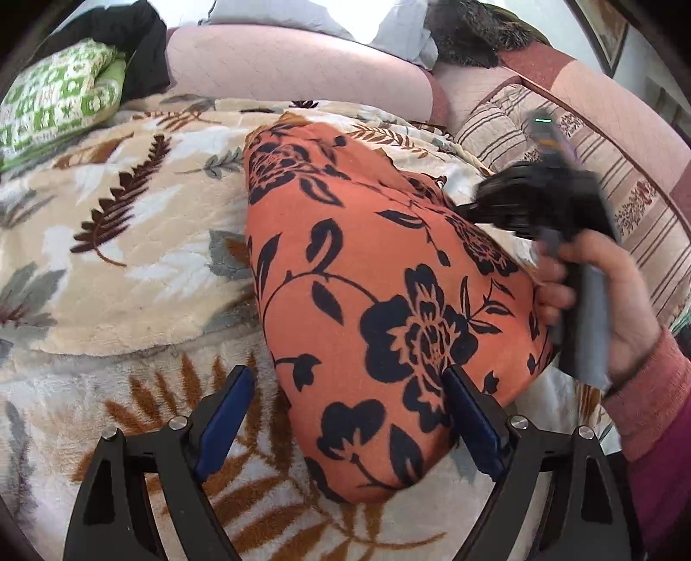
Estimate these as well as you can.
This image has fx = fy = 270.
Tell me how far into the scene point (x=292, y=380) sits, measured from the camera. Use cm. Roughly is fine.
Approximately 9 cm.
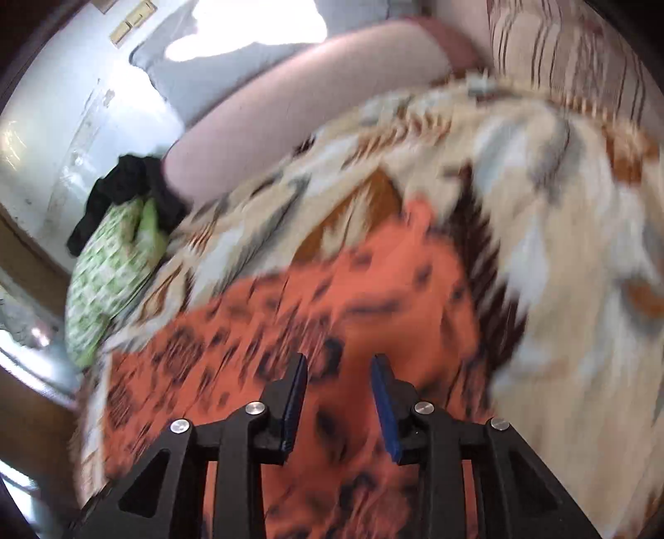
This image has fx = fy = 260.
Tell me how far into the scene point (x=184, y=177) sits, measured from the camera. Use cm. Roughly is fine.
Approximately 43 cm.
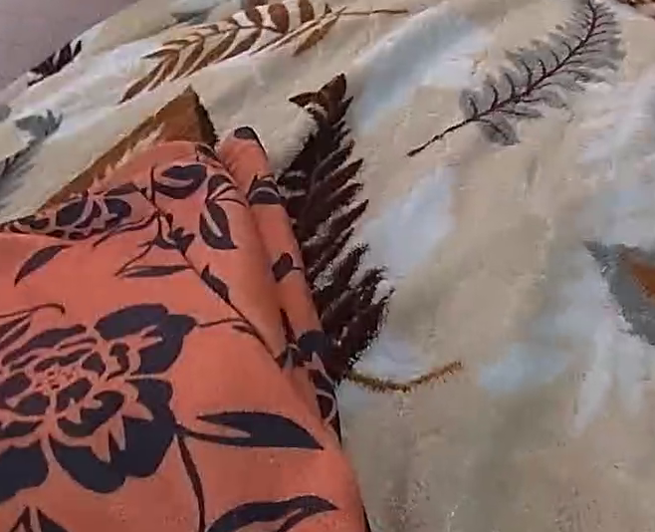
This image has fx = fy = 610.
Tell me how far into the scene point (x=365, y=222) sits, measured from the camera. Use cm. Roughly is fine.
Approximately 25 cm.
